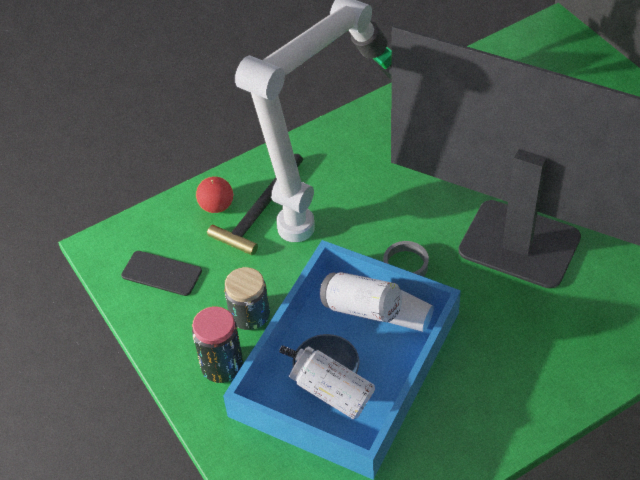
### Depth reading at the phone seen at x=161, y=273 (m)? Digits only.
2.27

### Pick the nearer of pixel x=160, y=87 and the monitor seen at x=517, y=151.
monitor seen at x=517, y=151

### Give me the range from the camera to the jar seen at x=247, y=298. (in m) Digits only.
2.10

### I need the actual distance from the jar seen at x=247, y=298 to pixel x=530, y=216, not the on-screen one. (in m) Digits only.
0.58

### Guess how far the hammer seen at x=247, y=221 is from the lens. (in m) Digits only.
2.33

